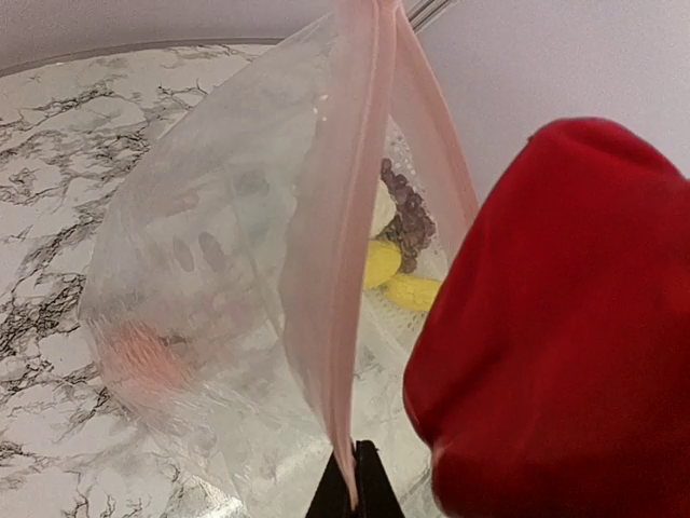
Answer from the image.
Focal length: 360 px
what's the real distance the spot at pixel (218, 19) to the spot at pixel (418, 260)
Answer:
0.460 m
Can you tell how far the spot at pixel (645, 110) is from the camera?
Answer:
0.402 m
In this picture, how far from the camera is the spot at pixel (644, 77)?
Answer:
0.383 m
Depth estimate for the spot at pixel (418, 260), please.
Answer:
0.501 m
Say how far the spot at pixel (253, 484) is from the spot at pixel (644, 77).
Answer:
0.765 m
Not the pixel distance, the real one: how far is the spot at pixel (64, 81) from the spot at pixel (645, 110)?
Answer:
0.807 m
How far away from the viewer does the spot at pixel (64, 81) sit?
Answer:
0.303 m
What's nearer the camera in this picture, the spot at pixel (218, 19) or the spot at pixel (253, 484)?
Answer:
the spot at pixel (253, 484)
